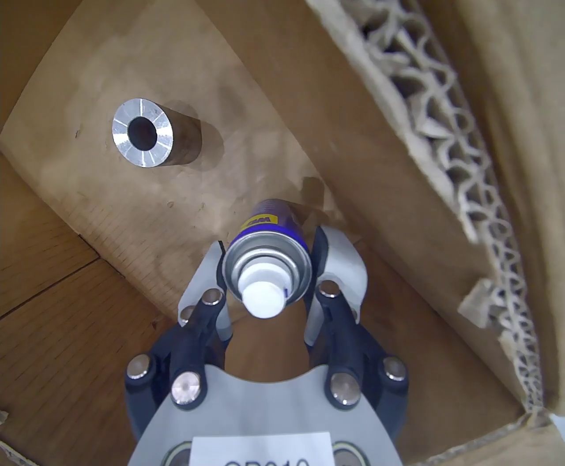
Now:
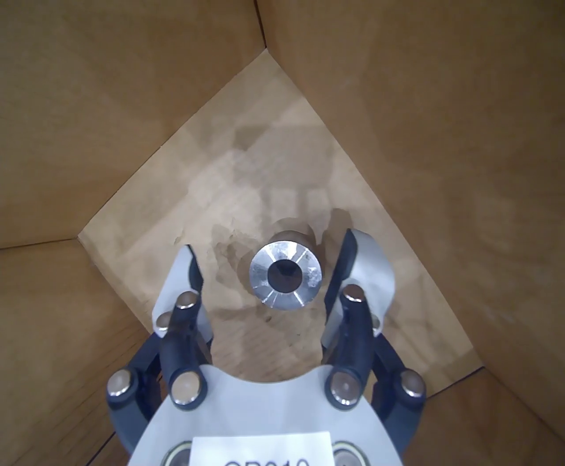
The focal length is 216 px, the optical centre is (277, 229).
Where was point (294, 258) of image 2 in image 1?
[147, 115]
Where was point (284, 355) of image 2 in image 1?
[190, 235]
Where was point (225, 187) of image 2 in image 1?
[112, 75]
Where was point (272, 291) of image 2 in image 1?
[134, 148]
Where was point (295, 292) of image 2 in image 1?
[154, 147]
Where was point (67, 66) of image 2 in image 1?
out of view
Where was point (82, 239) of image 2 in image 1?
[1, 146]
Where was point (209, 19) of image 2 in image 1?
out of view
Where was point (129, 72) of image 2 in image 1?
out of view
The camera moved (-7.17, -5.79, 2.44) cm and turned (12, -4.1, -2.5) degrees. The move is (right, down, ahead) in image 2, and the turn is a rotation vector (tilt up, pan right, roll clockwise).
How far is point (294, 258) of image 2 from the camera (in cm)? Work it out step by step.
Same point in image 1: (147, 115)
Lens distortion: too large to triangulate
Depth ≈ 11.2 cm
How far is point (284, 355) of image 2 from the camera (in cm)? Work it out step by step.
Same point in image 1: (190, 235)
Lens distortion: small
With the camera's turn undone = (190, 235) rotated by (-12, 4.1, 2.5) degrees = (204, 277)
Disparity in x = 204 − 284 = -80 px
Pixels from centre = 204 − 277 = -73 px
Depth = (focal length × move right − pixels from centre × move ahead) ÷ disparity = (216 × (-7.17) − (-73) × 2.44) ÷ (-80) = (-1548.72 − (-178.12)) ÷ (-80) = -1370.6 ÷ (-80) = 17.1 cm
